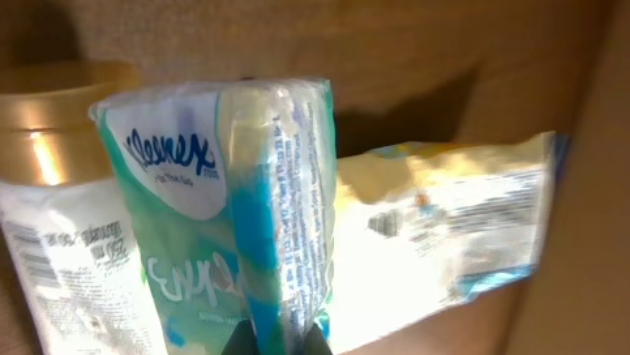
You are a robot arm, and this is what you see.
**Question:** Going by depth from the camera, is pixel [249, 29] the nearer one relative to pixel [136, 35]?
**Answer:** No.

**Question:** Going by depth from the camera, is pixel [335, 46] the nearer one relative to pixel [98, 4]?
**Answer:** No.

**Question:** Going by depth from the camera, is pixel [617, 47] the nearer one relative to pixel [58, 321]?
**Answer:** No.

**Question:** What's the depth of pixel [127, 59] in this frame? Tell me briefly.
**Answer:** Estimated at 16.0cm.

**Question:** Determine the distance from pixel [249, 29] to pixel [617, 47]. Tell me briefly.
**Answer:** approx 40.3cm

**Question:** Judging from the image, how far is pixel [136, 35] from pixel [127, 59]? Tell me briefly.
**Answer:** It's about 1.0cm.

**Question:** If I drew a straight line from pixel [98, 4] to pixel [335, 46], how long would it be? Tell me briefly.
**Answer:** Close to 11.9cm.

